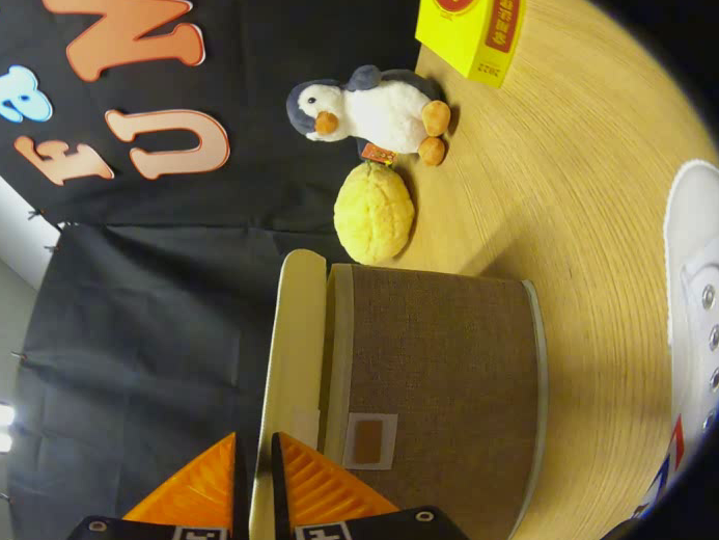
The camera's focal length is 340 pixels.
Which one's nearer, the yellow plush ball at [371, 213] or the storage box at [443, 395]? The storage box
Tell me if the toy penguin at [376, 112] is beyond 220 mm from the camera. Yes
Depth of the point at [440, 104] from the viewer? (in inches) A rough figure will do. 15 in
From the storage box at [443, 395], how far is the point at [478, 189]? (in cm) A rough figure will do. 26 cm
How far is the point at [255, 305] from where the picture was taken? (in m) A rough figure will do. 1.03 m
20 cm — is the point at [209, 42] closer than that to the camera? No
